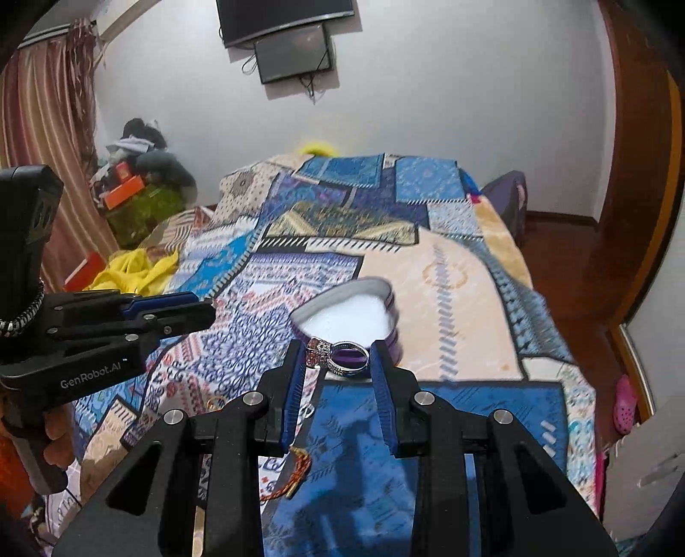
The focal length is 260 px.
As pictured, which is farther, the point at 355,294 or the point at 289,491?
the point at 355,294

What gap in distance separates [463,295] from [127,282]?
742mm

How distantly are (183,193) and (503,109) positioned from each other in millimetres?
2174

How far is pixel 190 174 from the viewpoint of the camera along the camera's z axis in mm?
1535

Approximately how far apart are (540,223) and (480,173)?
63.1cm

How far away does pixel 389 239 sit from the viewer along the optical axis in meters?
0.369

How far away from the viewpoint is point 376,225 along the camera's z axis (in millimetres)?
397

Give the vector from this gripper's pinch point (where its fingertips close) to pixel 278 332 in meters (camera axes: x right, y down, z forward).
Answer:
(-0.058, 0.015, 0.139)

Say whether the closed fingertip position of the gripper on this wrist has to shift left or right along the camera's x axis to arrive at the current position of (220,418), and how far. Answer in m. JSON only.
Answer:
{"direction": "left", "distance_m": 0.034}

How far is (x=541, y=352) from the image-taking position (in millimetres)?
177

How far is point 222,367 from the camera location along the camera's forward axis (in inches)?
9.38

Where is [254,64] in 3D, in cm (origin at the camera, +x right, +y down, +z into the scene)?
(-44.4, -122.8, 105.2)

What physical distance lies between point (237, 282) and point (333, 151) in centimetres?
128.6

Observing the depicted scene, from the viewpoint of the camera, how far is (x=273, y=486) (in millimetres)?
135

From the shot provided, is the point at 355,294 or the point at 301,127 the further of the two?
the point at 301,127

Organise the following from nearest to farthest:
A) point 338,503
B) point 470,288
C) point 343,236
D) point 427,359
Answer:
1. point 338,503
2. point 427,359
3. point 470,288
4. point 343,236

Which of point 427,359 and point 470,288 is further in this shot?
point 470,288

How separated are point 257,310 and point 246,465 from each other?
267 millimetres

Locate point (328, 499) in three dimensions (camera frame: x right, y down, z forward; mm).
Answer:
(-3, 134, 124)

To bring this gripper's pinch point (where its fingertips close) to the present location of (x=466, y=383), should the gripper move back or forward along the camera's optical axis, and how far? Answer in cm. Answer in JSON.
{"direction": "forward", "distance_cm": 3.9}

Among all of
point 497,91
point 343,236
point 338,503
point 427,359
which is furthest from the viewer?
point 497,91

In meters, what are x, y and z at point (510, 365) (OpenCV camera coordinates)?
(0.144, 0.066, 0.172)

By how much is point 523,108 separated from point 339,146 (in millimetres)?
1146

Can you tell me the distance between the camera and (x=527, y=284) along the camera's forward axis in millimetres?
413

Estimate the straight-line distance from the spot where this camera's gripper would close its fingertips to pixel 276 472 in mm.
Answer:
103

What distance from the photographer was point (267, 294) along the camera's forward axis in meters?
0.325

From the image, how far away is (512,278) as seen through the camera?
28.4cm
